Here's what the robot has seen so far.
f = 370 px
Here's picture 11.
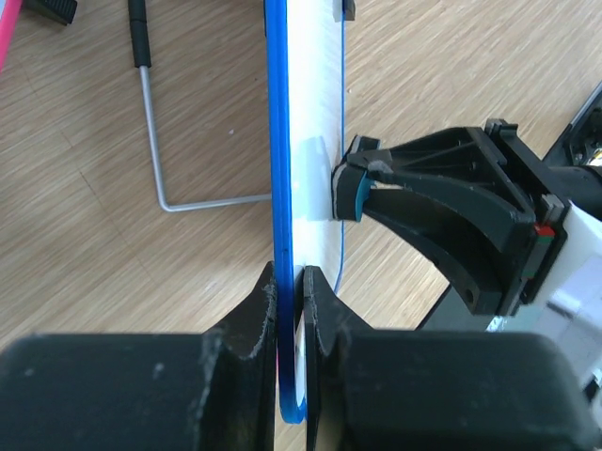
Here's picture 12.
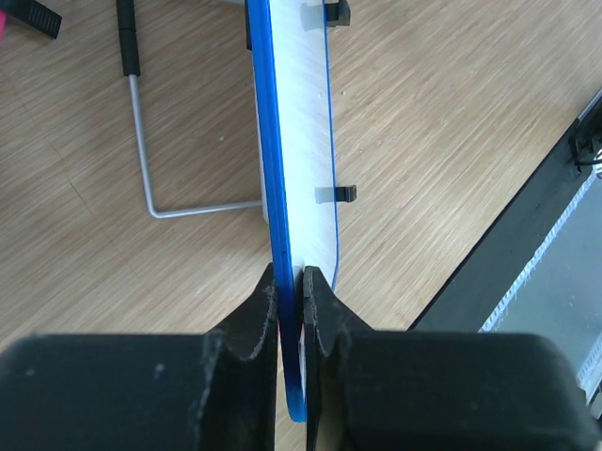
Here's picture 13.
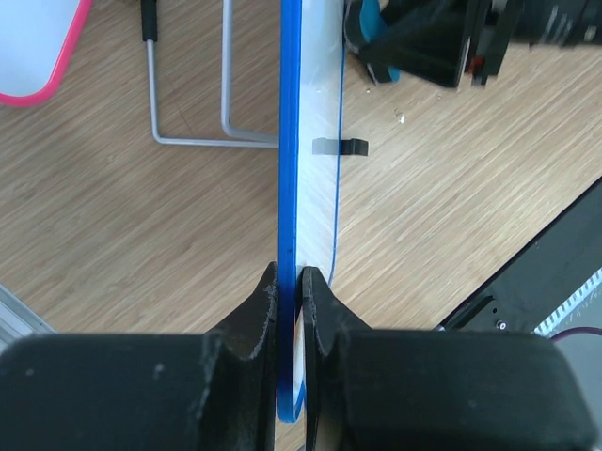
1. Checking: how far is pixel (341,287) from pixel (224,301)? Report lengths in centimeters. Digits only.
11.5
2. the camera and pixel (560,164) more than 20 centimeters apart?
yes
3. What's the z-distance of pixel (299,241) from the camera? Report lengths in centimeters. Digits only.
12.3
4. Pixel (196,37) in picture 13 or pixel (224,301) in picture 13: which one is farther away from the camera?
pixel (224,301) in picture 13
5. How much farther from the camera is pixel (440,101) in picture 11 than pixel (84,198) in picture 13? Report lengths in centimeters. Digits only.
13.4
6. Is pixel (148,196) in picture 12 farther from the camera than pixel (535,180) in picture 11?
yes
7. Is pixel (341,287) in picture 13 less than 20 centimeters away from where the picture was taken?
no
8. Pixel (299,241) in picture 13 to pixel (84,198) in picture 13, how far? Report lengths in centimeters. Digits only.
22.7
